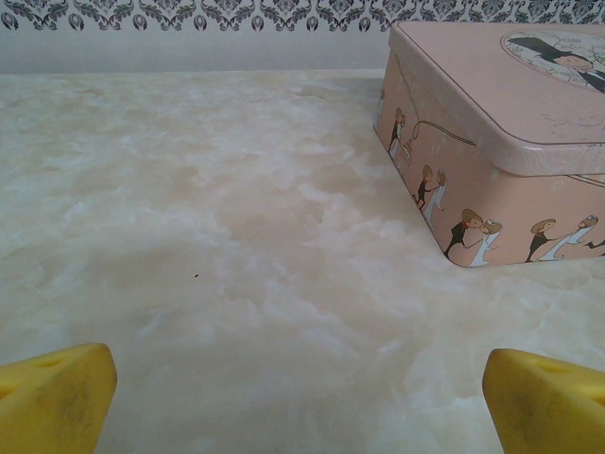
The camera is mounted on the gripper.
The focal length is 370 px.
foreground pick, the surface at (84, 368) vs the surface at (376, 238) ... The surface at (84, 368)
the surface at (287, 213) or the surface at (203, 53) in front ... The surface at (287, 213)
depth excess of the surface at (465, 45) over the surface at (82, 385) ... 166 mm
Distance (the surface at (465, 45), the surface at (82, 385)) ... 282 mm
